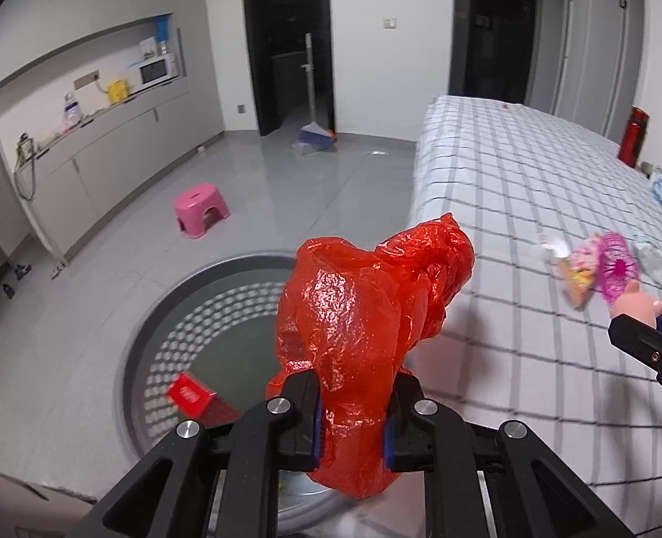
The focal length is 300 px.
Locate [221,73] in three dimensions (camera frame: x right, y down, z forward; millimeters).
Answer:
(-1123, -1927, 2318)

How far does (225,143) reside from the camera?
8.717 feet

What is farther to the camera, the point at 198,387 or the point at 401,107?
the point at 401,107

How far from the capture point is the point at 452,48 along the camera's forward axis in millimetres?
1561

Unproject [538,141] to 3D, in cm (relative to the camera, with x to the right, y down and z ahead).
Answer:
(46.0, -29.3, 50.0)

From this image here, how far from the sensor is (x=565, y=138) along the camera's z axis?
553mm

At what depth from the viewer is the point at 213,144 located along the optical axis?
8.814ft

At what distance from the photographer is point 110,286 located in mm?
1333

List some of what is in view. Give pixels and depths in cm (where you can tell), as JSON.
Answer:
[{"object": "counter", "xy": [87, 146]}, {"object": "round grey perforated bin", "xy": [159, 329], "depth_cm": 27.1}, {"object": "red box", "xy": [190, 394], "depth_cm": 25.0}, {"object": "crumpled red plastic bag", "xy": [366, 320], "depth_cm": 9.0}, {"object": "pink stool", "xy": [202, 209], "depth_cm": 152.2}, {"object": "red bottle", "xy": [633, 137]}]

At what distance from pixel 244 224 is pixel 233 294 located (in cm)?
135.6

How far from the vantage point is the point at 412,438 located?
0.067 metres

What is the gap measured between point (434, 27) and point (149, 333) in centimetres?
233.5

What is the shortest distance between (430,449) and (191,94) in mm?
3023

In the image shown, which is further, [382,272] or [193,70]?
[193,70]

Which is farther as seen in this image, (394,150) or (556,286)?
(394,150)

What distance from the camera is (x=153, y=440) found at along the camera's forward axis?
200 millimetres

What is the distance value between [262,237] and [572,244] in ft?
4.627

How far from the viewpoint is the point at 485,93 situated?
2676mm
